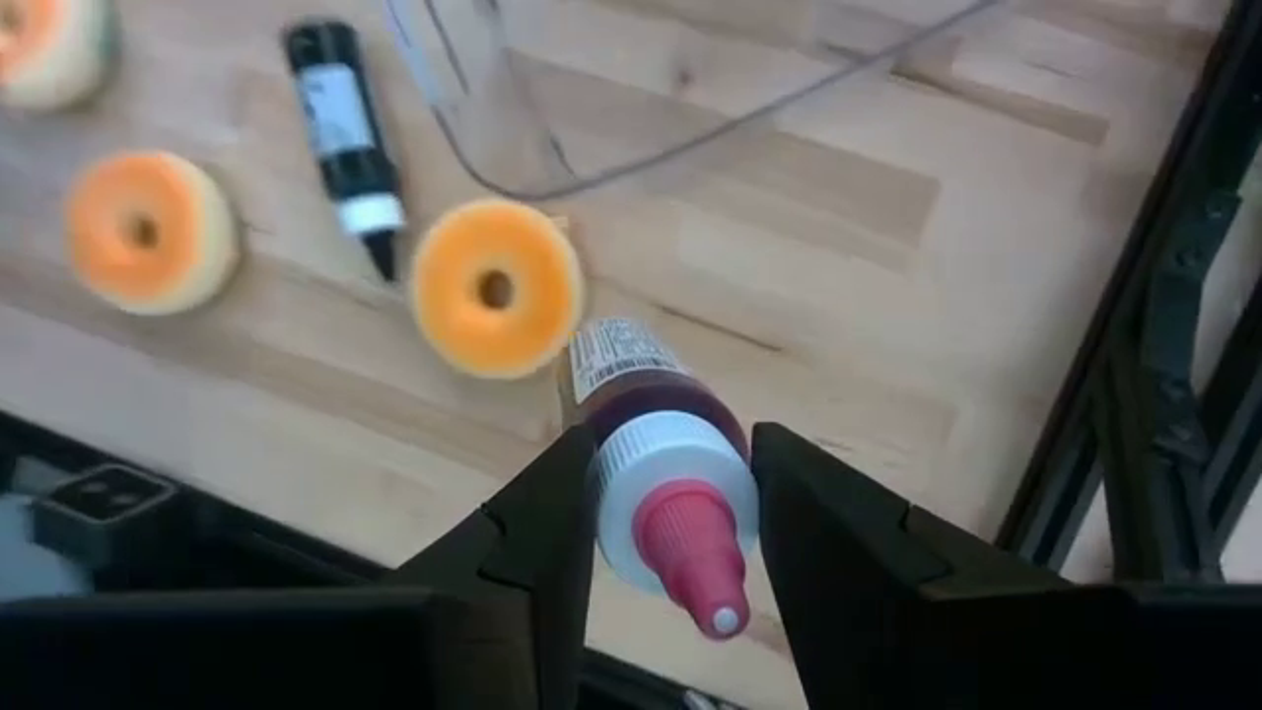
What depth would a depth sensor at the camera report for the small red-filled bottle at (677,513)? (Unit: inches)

3.8 in

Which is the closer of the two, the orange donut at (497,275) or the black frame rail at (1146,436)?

the black frame rail

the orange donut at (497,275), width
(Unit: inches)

3.3 in

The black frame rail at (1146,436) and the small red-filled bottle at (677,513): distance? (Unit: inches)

9.1 in

